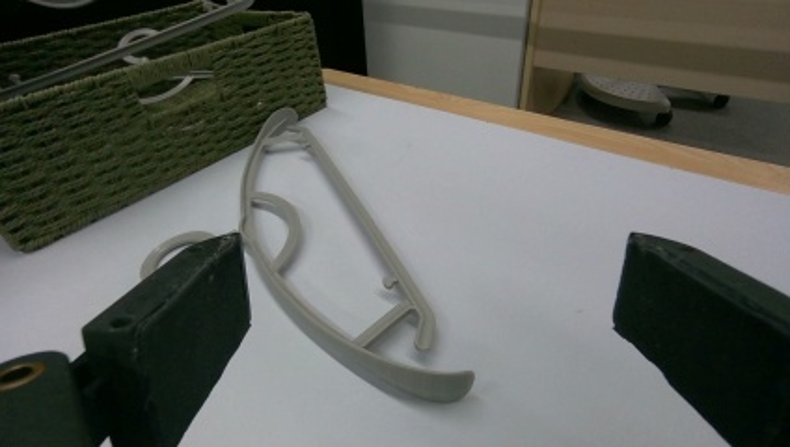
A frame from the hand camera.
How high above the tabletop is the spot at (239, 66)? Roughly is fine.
4 inches.
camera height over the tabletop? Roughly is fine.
9 inches.
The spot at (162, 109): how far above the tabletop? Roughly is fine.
3 inches.
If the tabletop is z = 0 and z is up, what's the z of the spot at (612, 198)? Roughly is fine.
0 inches.
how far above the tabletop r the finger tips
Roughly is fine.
6 inches.
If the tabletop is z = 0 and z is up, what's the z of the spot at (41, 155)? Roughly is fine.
3 inches.
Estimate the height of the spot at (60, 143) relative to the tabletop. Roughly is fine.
3 inches.
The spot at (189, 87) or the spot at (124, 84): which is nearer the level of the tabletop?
The spot at (189, 87).
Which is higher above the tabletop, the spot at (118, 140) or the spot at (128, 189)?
The spot at (118, 140).
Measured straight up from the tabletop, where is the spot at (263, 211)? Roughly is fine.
0 inches.
